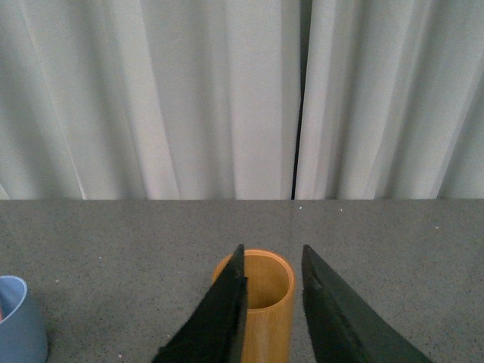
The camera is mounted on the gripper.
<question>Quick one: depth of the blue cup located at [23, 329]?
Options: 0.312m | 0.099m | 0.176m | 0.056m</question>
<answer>0.312m</answer>
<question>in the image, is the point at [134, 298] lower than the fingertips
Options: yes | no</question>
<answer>yes</answer>
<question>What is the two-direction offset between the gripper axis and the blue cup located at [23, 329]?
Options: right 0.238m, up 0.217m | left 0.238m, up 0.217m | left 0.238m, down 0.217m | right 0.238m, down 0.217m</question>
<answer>left 0.238m, down 0.217m</answer>
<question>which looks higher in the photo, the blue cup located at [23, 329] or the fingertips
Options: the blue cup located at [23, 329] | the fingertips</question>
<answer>the fingertips</answer>
